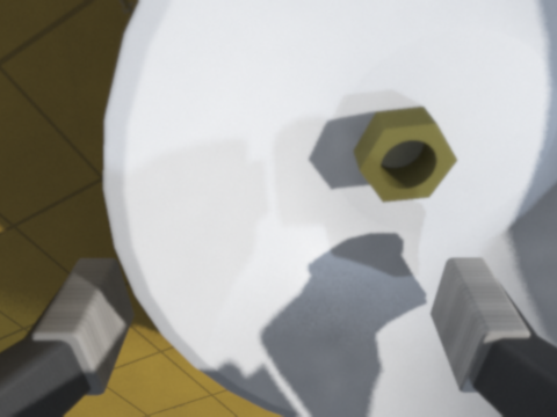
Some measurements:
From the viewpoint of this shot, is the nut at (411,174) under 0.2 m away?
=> yep
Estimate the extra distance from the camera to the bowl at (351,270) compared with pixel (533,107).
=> Depth difference is 0.024 m.
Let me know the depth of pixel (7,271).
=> Its depth is about 0.131 m.
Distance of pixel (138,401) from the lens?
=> Around 0.175 m.
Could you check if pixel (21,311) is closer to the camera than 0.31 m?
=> yep
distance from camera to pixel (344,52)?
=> 0.087 m, roughly.
